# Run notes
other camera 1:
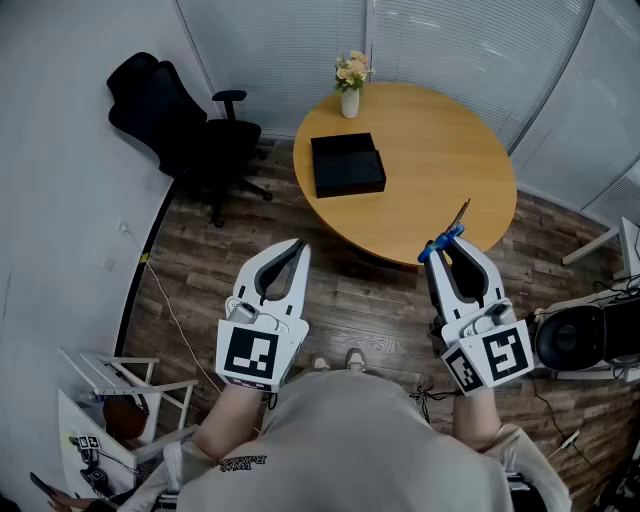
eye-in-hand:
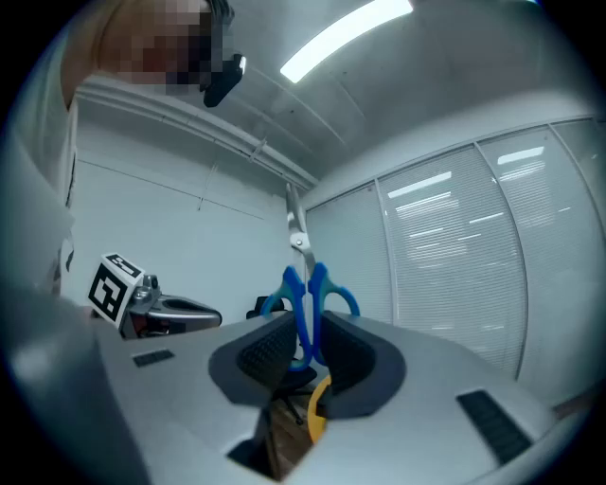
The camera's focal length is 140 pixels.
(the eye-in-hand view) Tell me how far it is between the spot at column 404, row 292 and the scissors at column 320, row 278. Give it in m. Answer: Close to 1.28 meters.
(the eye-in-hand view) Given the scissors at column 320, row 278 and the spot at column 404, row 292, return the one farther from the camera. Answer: The spot at column 404, row 292, by depth.
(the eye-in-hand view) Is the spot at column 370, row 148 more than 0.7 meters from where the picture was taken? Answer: Yes
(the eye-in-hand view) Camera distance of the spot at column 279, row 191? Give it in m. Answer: The depth is 2.26 meters.
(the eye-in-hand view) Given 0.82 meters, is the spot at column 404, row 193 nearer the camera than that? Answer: No
